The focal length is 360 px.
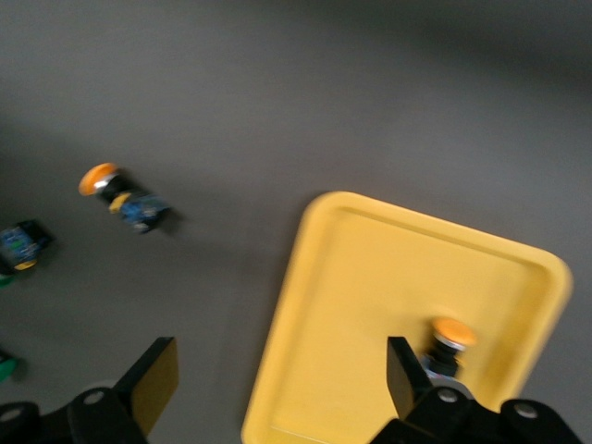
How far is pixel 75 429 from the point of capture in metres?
0.091

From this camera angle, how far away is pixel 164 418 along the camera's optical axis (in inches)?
17.86

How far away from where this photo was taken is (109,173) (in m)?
0.366

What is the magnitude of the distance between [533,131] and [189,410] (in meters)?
0.500

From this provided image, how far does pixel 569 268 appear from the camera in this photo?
1.222ft

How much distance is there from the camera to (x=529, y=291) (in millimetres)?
370

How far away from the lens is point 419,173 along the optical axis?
1.188 ft

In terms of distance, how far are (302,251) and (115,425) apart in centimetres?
27.5

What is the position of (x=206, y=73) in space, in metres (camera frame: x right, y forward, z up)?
(-0.092, 0.356, 0.150)

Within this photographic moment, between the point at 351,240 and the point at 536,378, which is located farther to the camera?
the point at 536,378

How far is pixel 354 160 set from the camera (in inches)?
14.33

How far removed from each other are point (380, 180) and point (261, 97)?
0.147m

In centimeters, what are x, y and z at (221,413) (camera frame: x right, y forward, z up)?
(-9.6, 44.5, -23.7)

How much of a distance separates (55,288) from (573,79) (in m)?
0.595

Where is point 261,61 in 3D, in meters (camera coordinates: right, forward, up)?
(-0.037, 0.350, 0.159)

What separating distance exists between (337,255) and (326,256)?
0.011 meters

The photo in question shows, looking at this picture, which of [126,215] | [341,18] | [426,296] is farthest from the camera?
[426,296]

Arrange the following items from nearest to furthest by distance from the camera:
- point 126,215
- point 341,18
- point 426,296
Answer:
point 341,18 → point 126,215 → point 426,296

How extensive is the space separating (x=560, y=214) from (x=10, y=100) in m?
0.585

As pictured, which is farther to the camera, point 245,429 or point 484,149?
point 245,429

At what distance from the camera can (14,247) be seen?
15.07 inches

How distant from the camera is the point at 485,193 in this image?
362mm

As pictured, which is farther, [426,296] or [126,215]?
[426,296]
